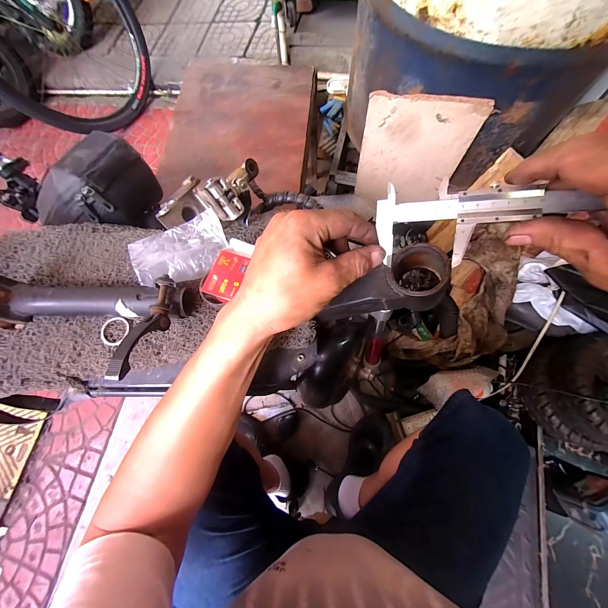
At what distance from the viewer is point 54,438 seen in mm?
833

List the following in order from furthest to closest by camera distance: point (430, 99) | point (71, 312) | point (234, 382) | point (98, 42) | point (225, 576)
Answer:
point (98, 42) → point (430, 99) → point (225, 576) → point (71, 312) → point (234, 382)

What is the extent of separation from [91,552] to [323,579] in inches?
9.25

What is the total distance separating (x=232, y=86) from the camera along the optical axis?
2.243 ft

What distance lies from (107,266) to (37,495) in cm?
94.0

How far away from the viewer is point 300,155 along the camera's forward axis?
602 mm

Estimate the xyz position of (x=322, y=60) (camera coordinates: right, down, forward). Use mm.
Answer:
(74, -957, 1029)

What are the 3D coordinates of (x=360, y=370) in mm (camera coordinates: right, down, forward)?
(146, 174, 683)

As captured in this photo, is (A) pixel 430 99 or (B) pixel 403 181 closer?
(A) pixel 430 99

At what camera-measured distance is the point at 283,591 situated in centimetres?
27.9

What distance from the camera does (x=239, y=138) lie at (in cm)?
63.5

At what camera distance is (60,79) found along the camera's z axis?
3.947ft

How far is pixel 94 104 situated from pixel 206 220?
1.55 m

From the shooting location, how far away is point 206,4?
1.38 metres

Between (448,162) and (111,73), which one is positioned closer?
(448,162)

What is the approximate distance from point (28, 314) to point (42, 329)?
0.91 inches

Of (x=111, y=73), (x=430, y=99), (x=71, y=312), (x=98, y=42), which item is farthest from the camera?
(x=98, y=42)

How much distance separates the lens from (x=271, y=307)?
7.98 inches

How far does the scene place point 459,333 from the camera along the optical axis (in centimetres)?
69.7

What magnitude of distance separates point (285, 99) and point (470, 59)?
392 mm

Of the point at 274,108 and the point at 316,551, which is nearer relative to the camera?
the point at 316,551

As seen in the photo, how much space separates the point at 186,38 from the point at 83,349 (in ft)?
5.68

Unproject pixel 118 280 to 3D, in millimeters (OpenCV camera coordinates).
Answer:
(-244, -31, 345)
